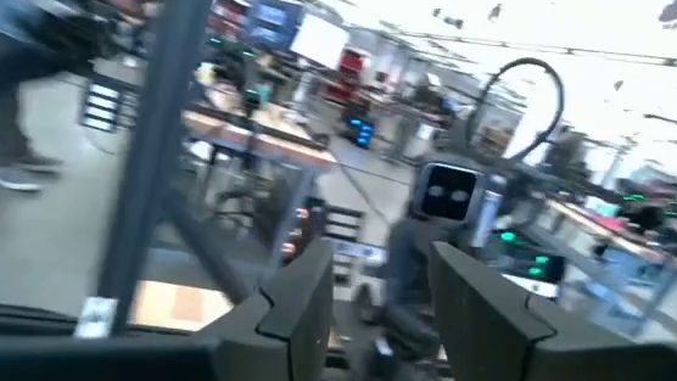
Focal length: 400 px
Of the two, the spot at (647,130) and the spot at (413,89), the one nearest the camera is the spot at (647,130).
The depth of the spot at (585,296) is 3.2 meters.
Of the spot at (363,265) and the spot at (599,110), the one in front from the camera's view is the spot at (363,265).
In this photo, of the spot at (586,164) and the spot at (430,369), the more distant one is the spot at (586,164).
The straight-line distance between the spot at (430,369) and the spot at (585,296) is 3.3 meters.
